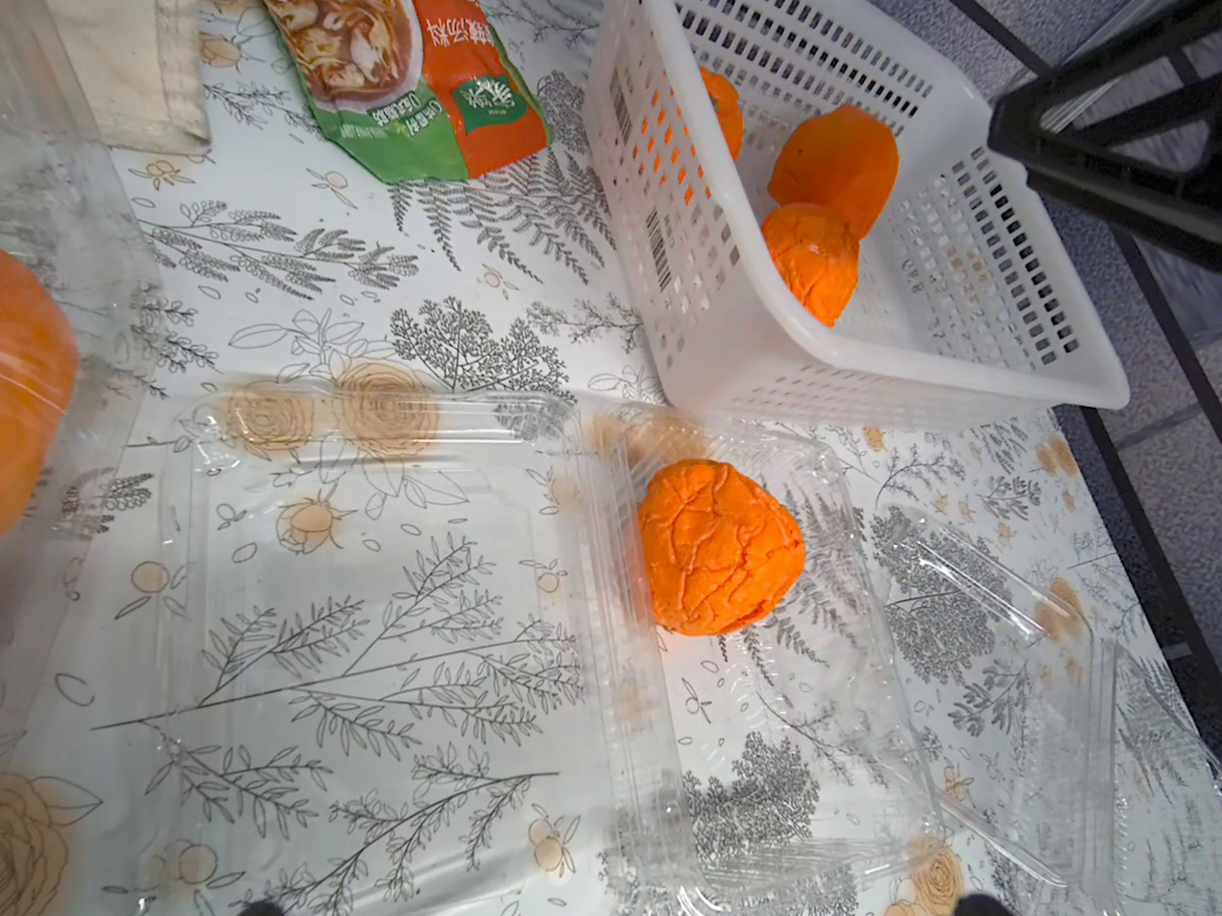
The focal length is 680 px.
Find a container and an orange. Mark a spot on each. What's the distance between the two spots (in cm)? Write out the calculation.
Container: pixel (411, 721), depth ≈ 22.3 cm
Orange: pixel (725, 550), depth ≈ 25.2 cm
Offset across the image ≈ 12.0 cm
Depth offset = 25.2 - 22.3 = 2.9 cm
Total distance = √(offset across the image² + depth offset²) = √(12.0² + 2.9²) = 12.3 cm
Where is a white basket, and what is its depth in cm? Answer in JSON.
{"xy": [965, 337], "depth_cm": 49.4}
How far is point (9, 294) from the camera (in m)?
0.144
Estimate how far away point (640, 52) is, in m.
0.307
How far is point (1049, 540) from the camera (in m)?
0.531
